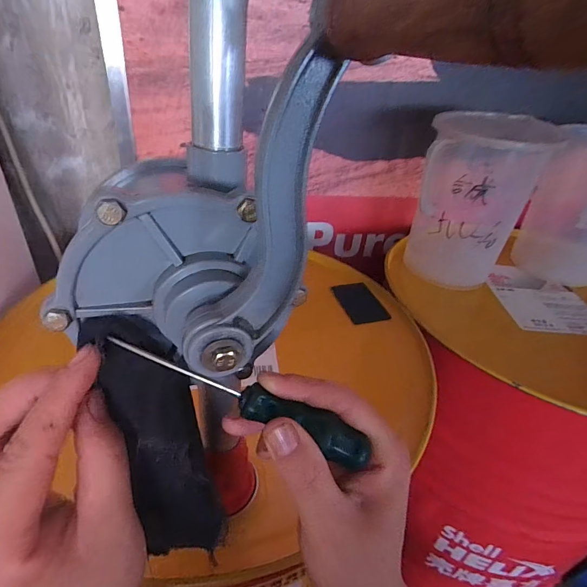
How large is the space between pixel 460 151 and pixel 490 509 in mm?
570

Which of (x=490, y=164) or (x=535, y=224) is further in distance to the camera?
(x=535, y=224)

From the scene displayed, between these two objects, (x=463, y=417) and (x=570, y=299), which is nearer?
(x=463, y=417)

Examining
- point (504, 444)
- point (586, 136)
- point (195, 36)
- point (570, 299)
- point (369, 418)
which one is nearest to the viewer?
point (195, 36)

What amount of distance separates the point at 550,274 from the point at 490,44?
0.460m

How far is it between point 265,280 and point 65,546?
0.135m

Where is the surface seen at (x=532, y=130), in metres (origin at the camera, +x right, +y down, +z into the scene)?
(0.363, -0.247, 0.558)

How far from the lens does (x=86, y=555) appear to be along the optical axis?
154mm

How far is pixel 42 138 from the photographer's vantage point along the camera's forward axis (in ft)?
2.183

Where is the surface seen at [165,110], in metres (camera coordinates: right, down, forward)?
(-0.225, -0.323, 0.649)

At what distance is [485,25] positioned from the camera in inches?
26.89

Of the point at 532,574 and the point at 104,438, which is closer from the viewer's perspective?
the point at 104,438

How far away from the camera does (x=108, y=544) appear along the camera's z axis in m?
0.161

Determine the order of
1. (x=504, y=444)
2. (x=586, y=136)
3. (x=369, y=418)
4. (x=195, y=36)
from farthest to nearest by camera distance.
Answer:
(x=586, y=136), (x=504, y=444), (x=369, y=418), (x=195, y=36)

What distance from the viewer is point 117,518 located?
0.165 metres

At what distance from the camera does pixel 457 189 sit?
0.589 meters

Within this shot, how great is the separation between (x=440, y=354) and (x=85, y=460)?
0.472 metres

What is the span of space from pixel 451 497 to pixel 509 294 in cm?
37.0

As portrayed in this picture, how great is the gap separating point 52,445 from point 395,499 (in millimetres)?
158

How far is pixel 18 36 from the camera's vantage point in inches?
23.07

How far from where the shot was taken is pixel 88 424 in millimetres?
166

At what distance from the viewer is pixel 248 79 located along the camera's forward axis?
0.658 metres

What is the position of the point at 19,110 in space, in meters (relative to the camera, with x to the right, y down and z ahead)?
(-0.474, -0.317, 0.637)
